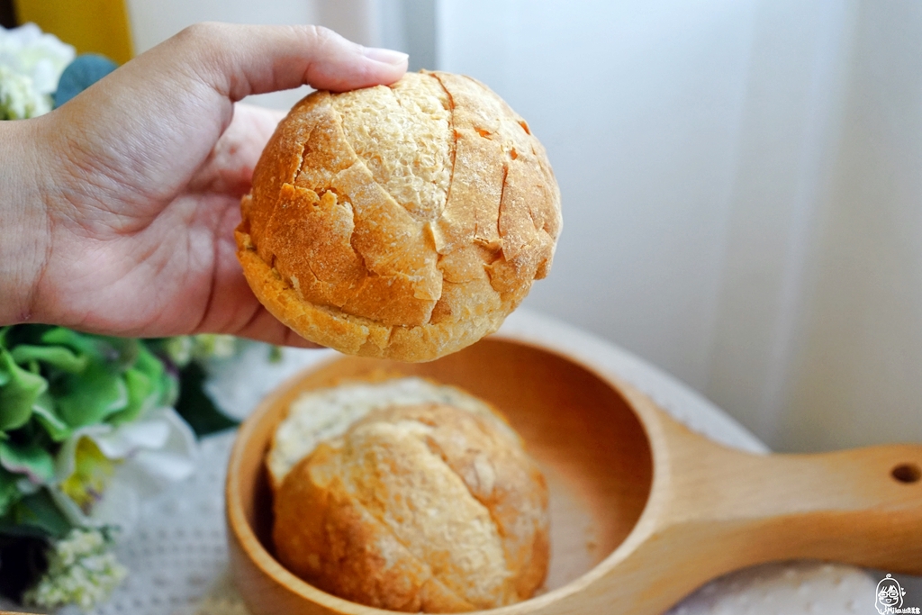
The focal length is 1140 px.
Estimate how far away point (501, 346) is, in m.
0.476
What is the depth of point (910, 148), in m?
0.438
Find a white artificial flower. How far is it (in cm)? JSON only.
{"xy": [121, 466], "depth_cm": 41.7}
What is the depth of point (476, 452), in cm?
39.6
